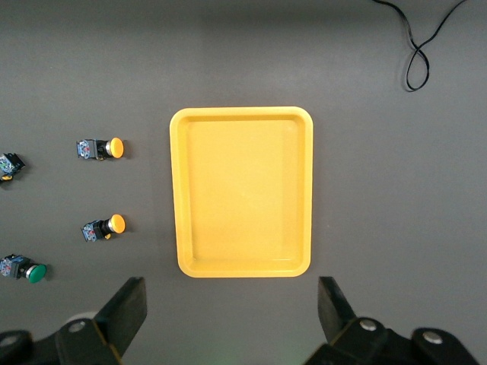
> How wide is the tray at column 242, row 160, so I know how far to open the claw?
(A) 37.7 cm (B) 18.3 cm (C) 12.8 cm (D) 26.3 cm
D
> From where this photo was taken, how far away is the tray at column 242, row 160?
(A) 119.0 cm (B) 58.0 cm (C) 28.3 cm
B
